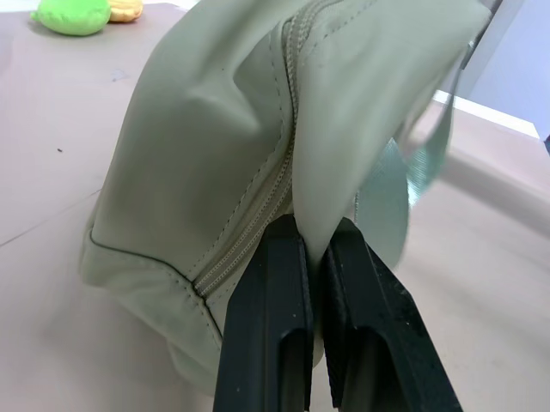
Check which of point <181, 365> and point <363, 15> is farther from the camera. Point <181, 365>
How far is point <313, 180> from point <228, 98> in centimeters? 4.0 cm
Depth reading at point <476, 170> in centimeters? 40.7 cm
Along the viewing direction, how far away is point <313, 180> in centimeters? 7.7 cm
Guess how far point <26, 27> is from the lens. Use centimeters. 44.6 cm
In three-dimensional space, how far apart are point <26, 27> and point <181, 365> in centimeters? 51.9 cm
